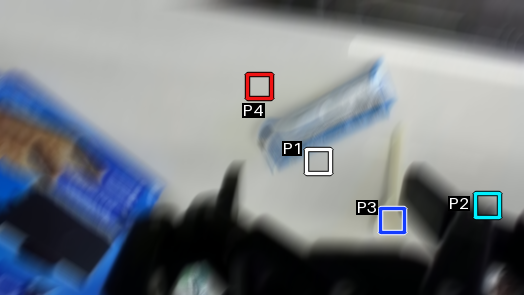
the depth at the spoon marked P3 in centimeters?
~37.4 cm.
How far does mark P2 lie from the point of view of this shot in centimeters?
~35.3 cm.
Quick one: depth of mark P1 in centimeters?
~33.8 cm.
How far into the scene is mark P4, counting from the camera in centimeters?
~29.7 cm.
